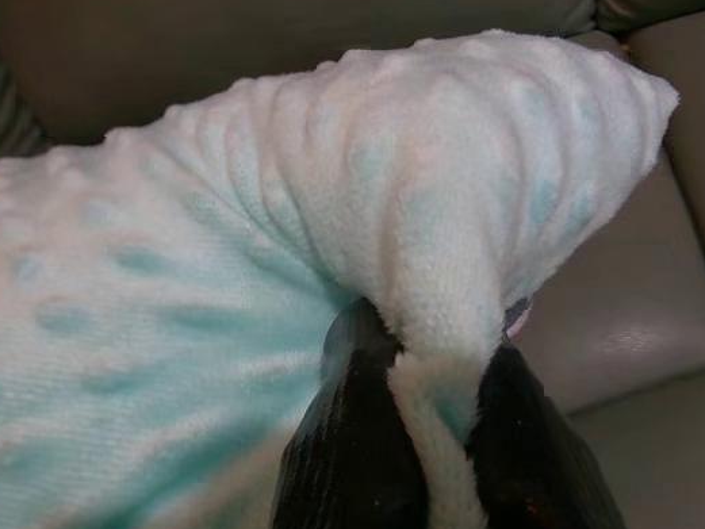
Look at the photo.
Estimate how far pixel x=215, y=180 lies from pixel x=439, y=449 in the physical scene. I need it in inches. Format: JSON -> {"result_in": 2.9}
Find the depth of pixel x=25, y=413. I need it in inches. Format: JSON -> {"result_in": 3.5}
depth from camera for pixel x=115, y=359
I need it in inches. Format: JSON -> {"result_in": 3.7}
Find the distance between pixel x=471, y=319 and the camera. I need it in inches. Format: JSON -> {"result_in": 2.6}
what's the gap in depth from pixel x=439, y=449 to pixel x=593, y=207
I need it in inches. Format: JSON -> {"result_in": 1.9}
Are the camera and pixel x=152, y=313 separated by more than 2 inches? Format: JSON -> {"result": true}
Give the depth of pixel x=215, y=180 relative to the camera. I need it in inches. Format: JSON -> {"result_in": 4.4}
